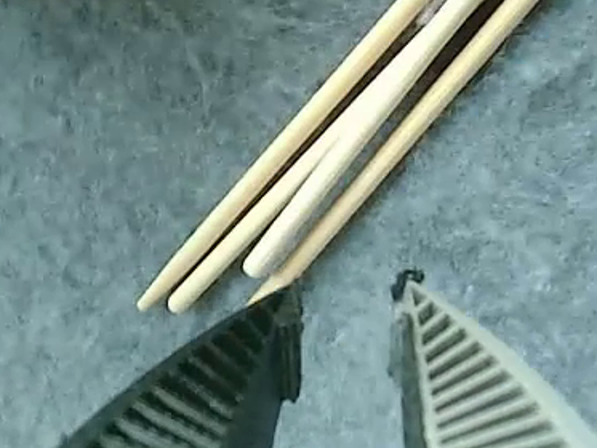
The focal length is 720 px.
Prompt: The loose wooden chopsticks at pixel (471, 60) — depth, in inches?
Response: about 6.1 inches

Prompt: Say the depth of pixel (290, 442). [inches]
Response: about 7.6 inches

Prompt: Which is closer: pixel (408, 168), pixel (125, 172)?
Response: pixel (408, 168)

Prompt: Can you tell how far pixel (536, 428) is from the camera, in inches?
Response: about 3.6 inches

Prompt: How much distance separates the camera from pixel (349, 354), in inches?
Response: about 7.2 inches

Prompt: From the camera, how far is pixel (312, 2), in inches?
Response: about 6.7 inches

Prompt: Give me the depth of pixel (232, 423). [inches]
Response: about 3.9 inches

